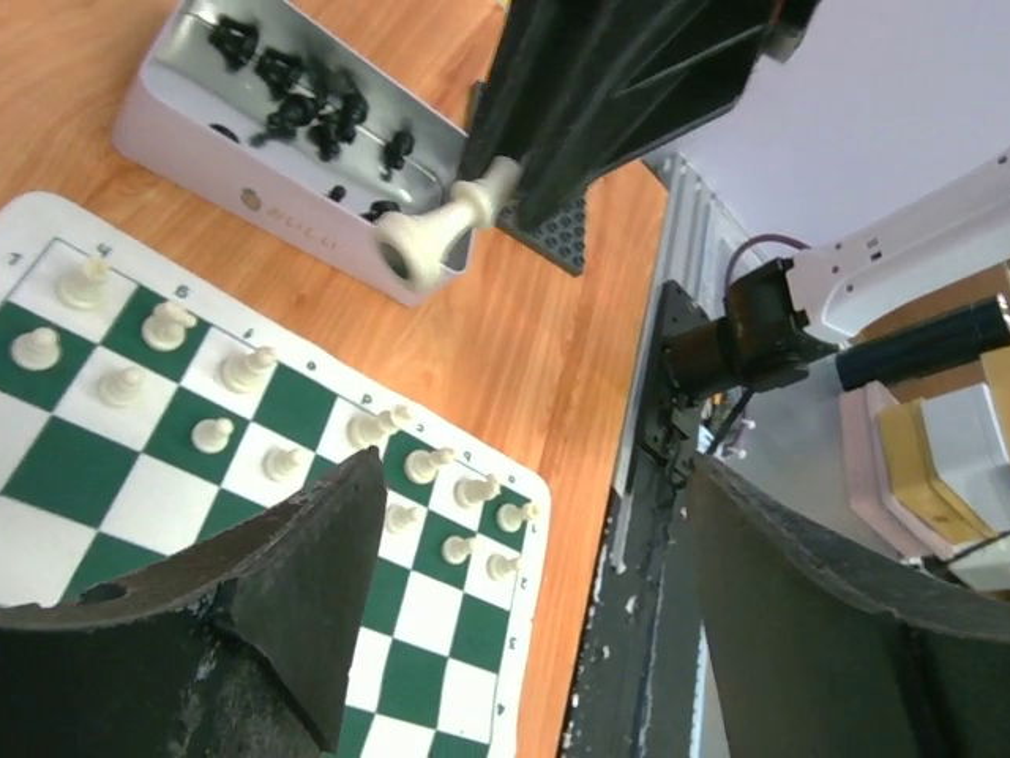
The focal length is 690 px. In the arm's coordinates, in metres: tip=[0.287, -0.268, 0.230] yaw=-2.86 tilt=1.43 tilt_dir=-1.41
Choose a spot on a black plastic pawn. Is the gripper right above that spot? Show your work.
Black plastic pawn: at (234, 38)
Spot straight below the gripper: (205, 603)
Offset right in the image ≈ -0.063 m (measured parallel to the ground, though from here the point appears right of the landing spot)
Offset up in the image ≈ 0.307 m
Image right, in the arm's axes = (cos(yaw), sin(yaw)) = (cos(-2.86), sin(-2.86)) = (-0.961, -0.278)
Image up, in the arm's axes = (-sin(yaw), cos(yaw)) = (0.278, -0.961)
Move = offset right × image right + offset up × image up = -0.063 × (-0.961, -0.278) + 0.307 × (0.278, -0.961) = (0.146, -0.278) m
Target = tip + move = (0.287, -0.268) + (0.146, -0.278) = (0.433, -0.546) m
Length of the move = √(0.146² + (-0.278)²) = 0.314 m
Lined up (within 0.02 m)? 0.314 ≥ 0.02, so no
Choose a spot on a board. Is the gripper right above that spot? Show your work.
Board: at (33, 488)
Spot straight below the gripper: (205, 603)
Offset right in the image ≈ -0.076 m
Offset up in the image ≈ 0.033 m
Image right, in the arm's axes = (cos(yaw), sin(yaw)) = (cos(-2.86), sin(-2.86)) = (-0.961, -0.278)
Image up, in the arm's axes = (-sin(yaw), cos(yaw)) = (0.278, -0.961)
Move = offset right × image right + offset up × image up = -0.076 × (-0.961, -0.278) + 0.033 × (0.278, -0.961) = (0.082, -0.011) m
Target = tip + move = (0.287, -0.268) + (0.082, -0.011) = (0.369, -0.279) m
Length of the move = √(0.082² + (-0.011)²) = 0.083 m
Lined up (within 0.02 m)? 0.083 ≥ 0.02, so no
